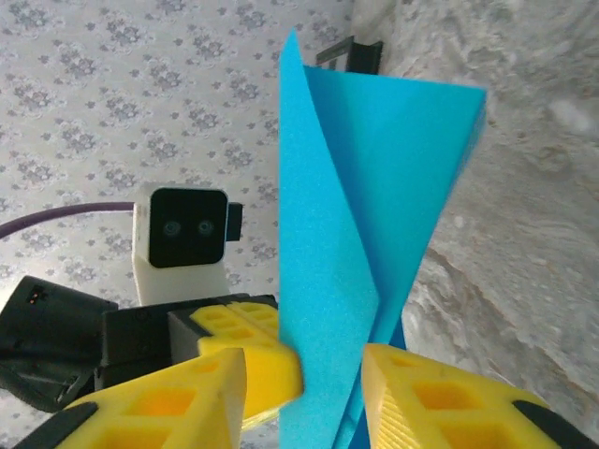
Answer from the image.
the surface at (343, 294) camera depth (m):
0.11
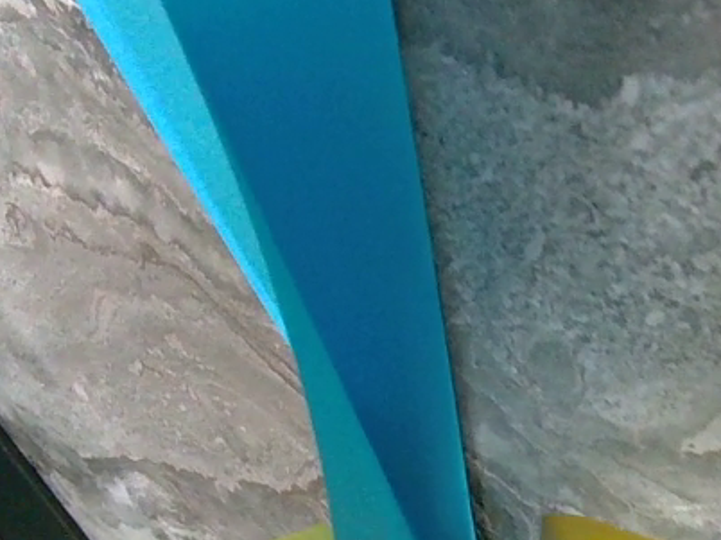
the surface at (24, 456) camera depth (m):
0.51
